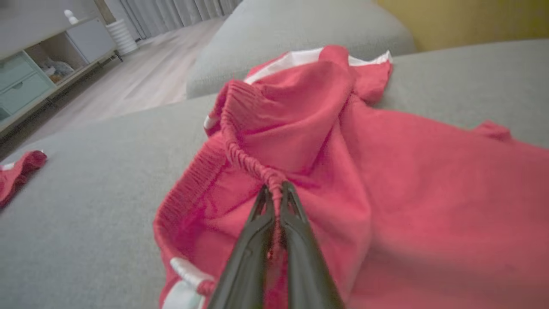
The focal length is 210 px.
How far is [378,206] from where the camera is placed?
0.400 ft

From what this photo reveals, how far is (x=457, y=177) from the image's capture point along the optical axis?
4.64 inches

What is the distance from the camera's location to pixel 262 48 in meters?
0.485

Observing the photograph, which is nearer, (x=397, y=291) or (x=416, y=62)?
(x=397, y=291)

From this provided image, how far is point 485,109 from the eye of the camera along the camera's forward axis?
168 mm

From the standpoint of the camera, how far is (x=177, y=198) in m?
0.139

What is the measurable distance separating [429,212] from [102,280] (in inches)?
8.27

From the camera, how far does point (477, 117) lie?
16.4 cm

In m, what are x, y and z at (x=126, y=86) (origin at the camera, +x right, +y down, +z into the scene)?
(-1.256, -0.723, 1.750)

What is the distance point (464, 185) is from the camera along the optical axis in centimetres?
11.4

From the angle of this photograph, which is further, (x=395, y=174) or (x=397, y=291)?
(x=395, y=174)

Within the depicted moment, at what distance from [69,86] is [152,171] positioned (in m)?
3.001

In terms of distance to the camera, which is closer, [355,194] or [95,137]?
[355,194]

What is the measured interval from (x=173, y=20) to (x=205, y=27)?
0.818 m

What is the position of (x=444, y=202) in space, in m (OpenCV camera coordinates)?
(0.092, 0.017, 0.113)

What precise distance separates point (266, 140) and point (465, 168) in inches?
4.75

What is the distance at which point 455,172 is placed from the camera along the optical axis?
12.0 cm

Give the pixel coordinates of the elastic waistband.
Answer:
(240, 152)
